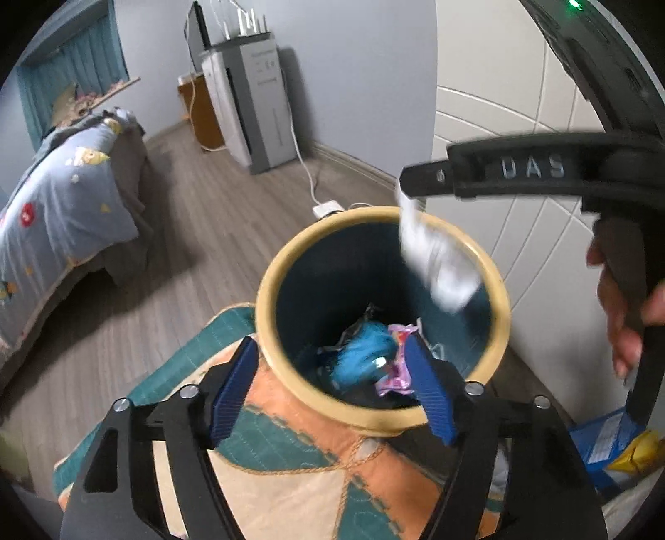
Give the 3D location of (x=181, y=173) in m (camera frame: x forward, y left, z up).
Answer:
(1.184, 0.858, 0.574)

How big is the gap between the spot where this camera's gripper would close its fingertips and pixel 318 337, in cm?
28.3

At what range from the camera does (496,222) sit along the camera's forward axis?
0.341 meters

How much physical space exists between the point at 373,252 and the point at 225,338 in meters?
0.223

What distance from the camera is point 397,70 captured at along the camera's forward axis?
17.99 inches

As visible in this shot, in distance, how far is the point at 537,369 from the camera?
0.363m

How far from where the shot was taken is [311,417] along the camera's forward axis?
19.3cm

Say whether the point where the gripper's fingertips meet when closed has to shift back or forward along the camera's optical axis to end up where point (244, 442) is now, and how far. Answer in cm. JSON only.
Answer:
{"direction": "forward", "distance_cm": 5.1}

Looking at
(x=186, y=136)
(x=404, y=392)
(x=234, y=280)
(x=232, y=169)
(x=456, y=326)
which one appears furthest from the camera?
(x=186, y=136)

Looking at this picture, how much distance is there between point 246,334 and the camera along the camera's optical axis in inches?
9.98

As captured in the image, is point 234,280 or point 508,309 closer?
point 508,309

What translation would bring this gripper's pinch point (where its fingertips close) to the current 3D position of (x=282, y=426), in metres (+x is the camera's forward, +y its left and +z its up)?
(0.059, 0.043, -0.097)

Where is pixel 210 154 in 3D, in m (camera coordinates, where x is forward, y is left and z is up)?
(1.282, 0.730, 0.713)

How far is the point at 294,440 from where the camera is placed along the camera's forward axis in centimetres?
18.1

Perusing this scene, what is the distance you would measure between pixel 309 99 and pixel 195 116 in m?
0.819

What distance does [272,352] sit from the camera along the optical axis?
211mm

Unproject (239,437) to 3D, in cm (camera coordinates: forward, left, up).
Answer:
(18.4, 8.4, -14.7)

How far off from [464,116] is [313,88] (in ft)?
2.288

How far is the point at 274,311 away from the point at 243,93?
89.4 centimetres

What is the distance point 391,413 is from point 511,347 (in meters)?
0.407

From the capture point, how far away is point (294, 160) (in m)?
1.026

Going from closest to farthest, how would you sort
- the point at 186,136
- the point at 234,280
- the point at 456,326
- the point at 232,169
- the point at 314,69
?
the point at 456,326 < the point at 234,280 < the point at 314,69 < the point at 232,169 < the point at 186,136

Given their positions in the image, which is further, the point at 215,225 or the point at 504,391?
the point at 215,225

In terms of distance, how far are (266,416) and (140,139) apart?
7.468ft

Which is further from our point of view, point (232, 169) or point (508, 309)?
point (232, 169)

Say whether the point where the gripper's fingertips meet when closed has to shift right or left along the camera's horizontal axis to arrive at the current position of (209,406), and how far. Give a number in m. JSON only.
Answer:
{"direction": "left", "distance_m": 0.039}

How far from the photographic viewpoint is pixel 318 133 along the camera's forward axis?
913 millimetres
